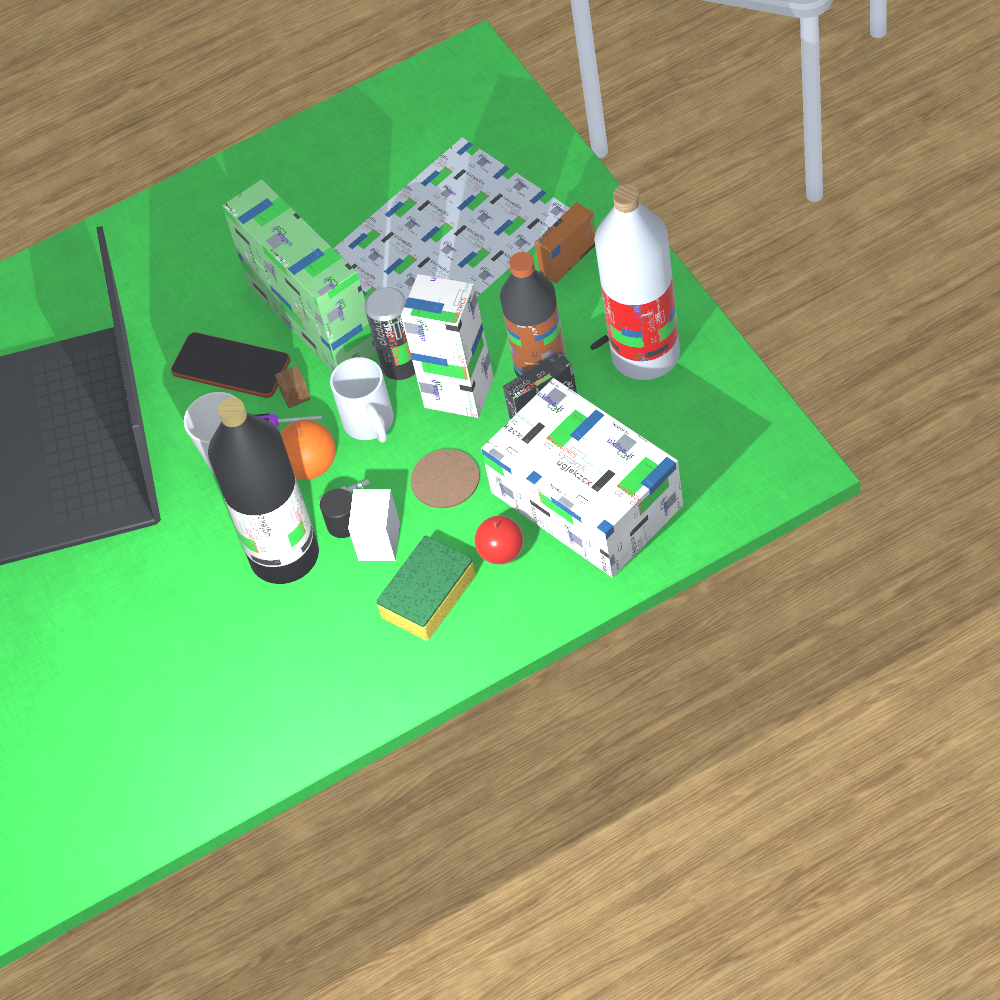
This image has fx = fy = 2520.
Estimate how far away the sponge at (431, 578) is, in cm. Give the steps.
True size ≈ 11.5 cm
Opposite edges: (398, 625), (453, 549)
Size in pixels = √((453 − 398)² + (625 − 549)²) = 94 px
Distance from the camera = focal length × true size ÷ size in pixels = 2520 × 11.5 ÷ 94 = 308.3 cm
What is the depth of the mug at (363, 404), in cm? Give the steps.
True size ≈ 10.4 cm
Opposite edges: (351, 359), (372, 438)
Size in pixels = √((372 − 351)² + (438 − 359)²) = 82 px
Distance from the camera = focal length × true size ÷ size in pixels = 2520 × 10.4 ÷ 82 = 319.6 cm
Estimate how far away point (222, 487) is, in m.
2.948
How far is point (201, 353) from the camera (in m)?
3.301
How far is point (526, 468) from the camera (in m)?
3.026
